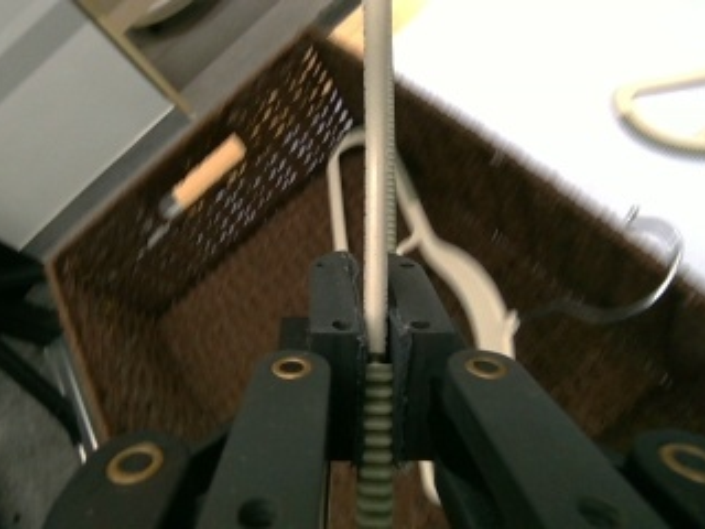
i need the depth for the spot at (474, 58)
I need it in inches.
approximately 16.8 inches
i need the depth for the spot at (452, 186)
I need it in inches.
approximately 13.1 inches
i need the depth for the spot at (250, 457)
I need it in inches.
approximately 2.2 inches
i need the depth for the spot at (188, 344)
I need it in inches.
approximately 15.5 inches
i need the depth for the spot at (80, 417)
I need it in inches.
approximately 43.2 inches
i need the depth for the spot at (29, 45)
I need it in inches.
approximately 42.6 inches
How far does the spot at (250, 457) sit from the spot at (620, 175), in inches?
approximately 14.1 inches
